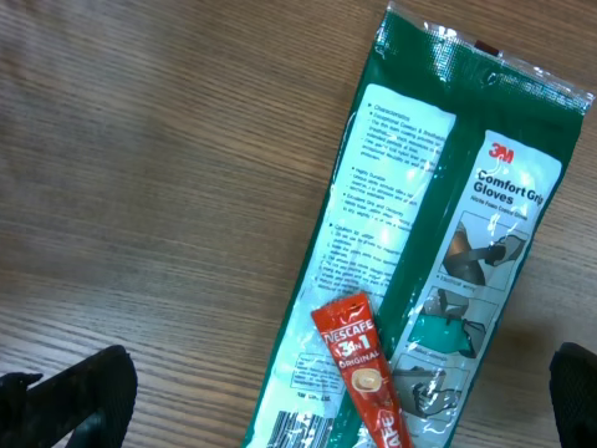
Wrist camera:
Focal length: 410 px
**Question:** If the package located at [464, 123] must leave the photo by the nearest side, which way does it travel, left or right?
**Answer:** right

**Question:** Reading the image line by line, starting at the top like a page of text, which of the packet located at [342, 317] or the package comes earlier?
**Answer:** the package

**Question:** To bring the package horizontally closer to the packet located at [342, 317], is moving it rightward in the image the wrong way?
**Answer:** yes

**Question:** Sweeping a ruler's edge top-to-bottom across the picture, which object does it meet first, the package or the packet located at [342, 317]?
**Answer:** the package

